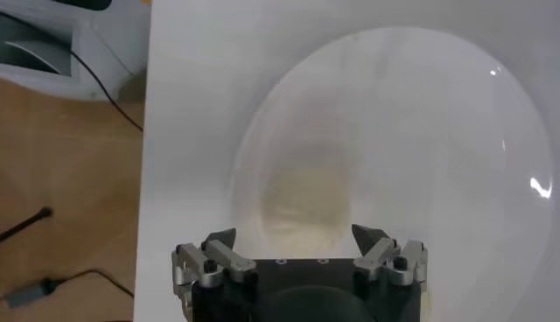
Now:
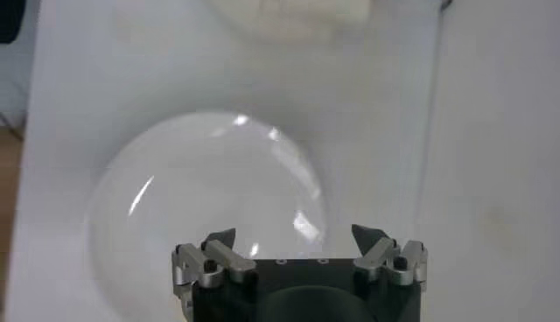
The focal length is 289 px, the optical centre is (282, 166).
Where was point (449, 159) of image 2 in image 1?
out of view
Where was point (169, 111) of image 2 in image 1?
[327, 35]
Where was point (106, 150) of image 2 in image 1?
[245, 94]
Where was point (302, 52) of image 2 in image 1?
out of view
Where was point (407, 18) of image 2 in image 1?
out of view
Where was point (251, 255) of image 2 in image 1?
[436, 245]
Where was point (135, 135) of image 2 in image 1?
[282, 71]
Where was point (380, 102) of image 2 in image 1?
out of view
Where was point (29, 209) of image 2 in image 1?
[155, 175]
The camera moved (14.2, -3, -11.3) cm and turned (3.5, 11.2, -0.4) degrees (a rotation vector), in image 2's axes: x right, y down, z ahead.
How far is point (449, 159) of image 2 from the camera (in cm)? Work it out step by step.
Match in image 1: out of view, so can't triangulate
Estimated depth ≈ 47.3 cm
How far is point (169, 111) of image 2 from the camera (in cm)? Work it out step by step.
Match in image 1: (327, 35)
Lens distortion: small
With the camera's turn undone = (327, 35) rotated by (-3.5, -11.2, 0.4) degrees = (271, 57)
Disparity in x = 271 - 169 = 102 px
Pixels from centre = 271 - 282 = -11 px
Depth = (focal length × move right - pixels from centre × move ahead) / disparity = (289 × 14.2 - (-11) × (-11.3)) / 102 = (4103.8 - 124.3) / 102 = 3979.5 / 102 = 39.0 cm
